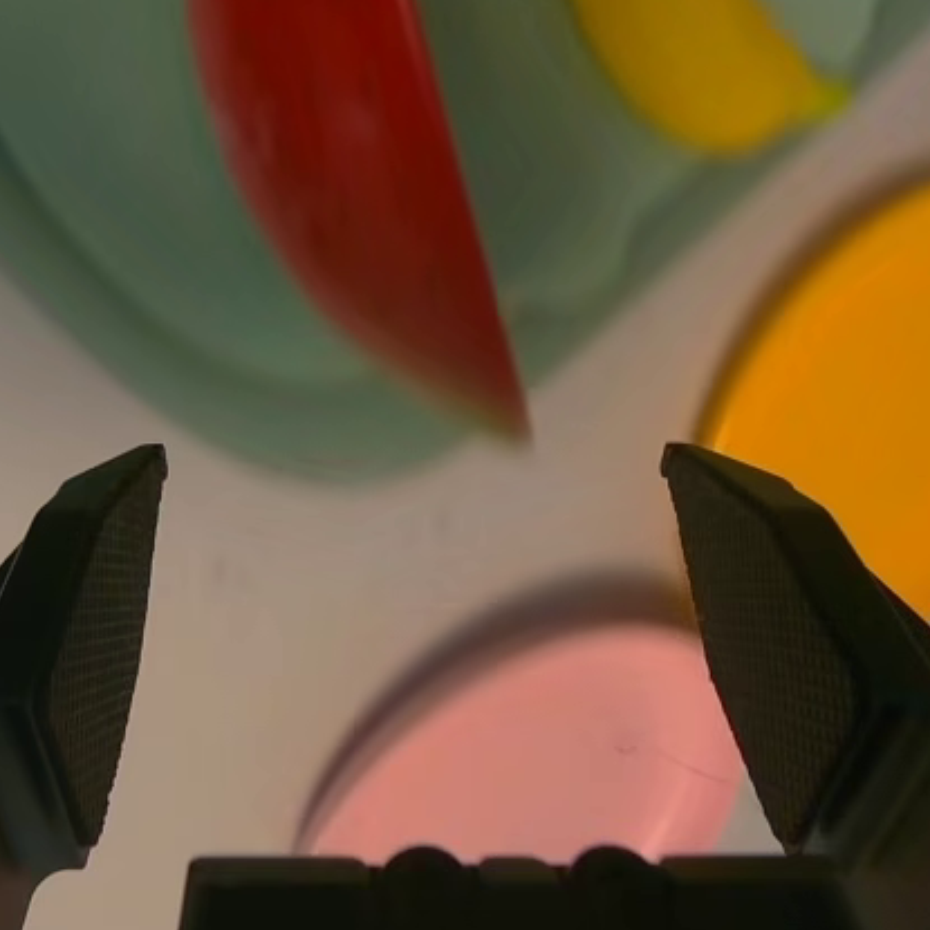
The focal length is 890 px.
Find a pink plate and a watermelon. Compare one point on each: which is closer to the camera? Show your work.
Pink plate: at (554, 749), depth ~ 32.2 cm
Watermelon: at (330, 135), depth ~ 21.1 cm
Comparison: 21.1 < 32.2
Closer: watermelon
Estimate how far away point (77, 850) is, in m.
0.091
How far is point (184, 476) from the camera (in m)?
0.233
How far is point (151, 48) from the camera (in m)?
0.187
